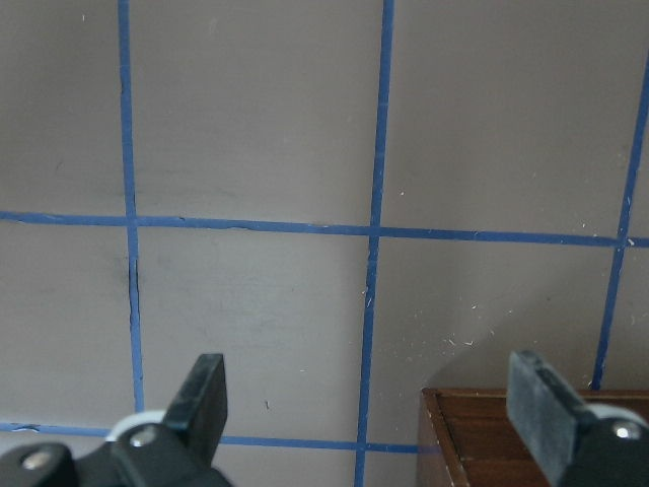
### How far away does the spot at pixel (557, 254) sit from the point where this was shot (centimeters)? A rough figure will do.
46 cm

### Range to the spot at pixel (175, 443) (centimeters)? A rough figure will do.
10 cm

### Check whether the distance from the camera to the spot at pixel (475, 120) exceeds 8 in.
yes

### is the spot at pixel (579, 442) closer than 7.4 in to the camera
yes

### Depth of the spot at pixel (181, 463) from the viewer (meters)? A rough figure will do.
0.08 m

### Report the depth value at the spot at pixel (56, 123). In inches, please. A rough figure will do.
18 in

